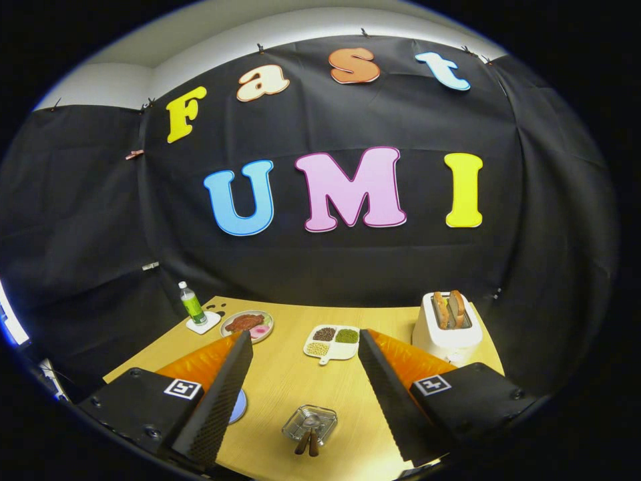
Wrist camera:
I need the depth offset of the green bottle at (x=192, y=305) relative to the surface at (x=273, y=378), please.
A: 11cm
B: 24cm
C: 5cm
D: 52cm
Answer: B: 24cm
Looking at this photo, what's the depth of the wooden table at (x=281, y=381)?
A: 88cm
B: 23cm
C: 172cm
D: 45cm
Answer: D: 45cm
How far back from the lens is the surface at (x=476, y=221)?
A: 64cm
B: 98cm
Answer: A: 64cm
what depth is the surface at (x=370, y=172) at
A: 138cm
B: 284cm
C: 67cm
Answer: C: 67cm
